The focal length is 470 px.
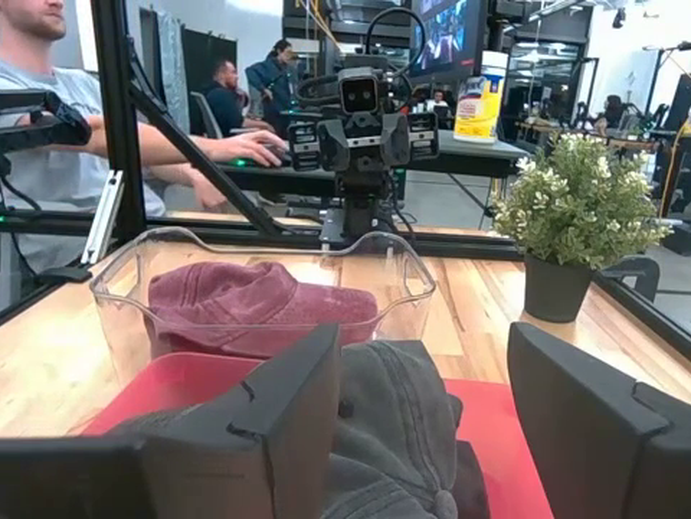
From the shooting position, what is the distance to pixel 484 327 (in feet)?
1.748

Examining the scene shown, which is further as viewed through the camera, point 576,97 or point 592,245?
point 576,97

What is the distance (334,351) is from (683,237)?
4.259 m

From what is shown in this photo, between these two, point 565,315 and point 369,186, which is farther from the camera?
point 369,186

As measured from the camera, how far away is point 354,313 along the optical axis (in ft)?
1.339

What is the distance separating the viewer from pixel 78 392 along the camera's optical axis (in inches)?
15.82

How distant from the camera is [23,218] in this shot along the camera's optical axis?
2.597ft

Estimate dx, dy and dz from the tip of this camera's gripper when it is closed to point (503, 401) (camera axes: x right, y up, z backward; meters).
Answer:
(0.086, -0.075, -0.195)

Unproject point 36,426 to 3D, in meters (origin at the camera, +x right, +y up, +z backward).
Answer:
(-0.227, -0.123, -0.362)

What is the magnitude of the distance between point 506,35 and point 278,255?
2.644 ft

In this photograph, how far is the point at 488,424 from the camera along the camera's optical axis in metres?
0.306

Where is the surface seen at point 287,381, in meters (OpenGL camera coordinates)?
(-0.009, -0.019, -0.073)

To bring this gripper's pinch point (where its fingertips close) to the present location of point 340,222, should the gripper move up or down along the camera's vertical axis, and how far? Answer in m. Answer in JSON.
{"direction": "up", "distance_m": 0.081}

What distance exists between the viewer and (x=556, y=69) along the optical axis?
4693mm

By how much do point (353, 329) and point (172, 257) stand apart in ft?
1.357

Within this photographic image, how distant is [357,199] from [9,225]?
0.554m

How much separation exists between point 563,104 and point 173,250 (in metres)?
5.033

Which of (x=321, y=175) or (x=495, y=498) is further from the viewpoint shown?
(x=321, y=175)

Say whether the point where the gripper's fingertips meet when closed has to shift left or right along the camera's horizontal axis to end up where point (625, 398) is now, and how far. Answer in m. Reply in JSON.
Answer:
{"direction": "right", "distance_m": 0.022}

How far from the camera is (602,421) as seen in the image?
0.218 feet

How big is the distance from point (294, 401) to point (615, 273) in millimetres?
718

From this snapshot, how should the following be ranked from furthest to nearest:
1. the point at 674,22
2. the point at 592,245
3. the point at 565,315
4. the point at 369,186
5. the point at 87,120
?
the point at 674,22
the point at 87,120
the point at 369,186
the point at 565,315
the point at 592,245

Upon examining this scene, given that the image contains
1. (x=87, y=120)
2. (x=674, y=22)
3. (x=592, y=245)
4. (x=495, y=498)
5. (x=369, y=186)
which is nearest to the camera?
(x=495, y=498)

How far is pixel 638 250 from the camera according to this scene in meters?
0.470

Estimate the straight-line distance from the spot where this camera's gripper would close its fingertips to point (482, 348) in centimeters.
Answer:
41.1

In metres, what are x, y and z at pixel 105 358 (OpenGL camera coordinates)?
(-0.221, -0.092, -0.451)

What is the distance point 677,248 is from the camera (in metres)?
3.470
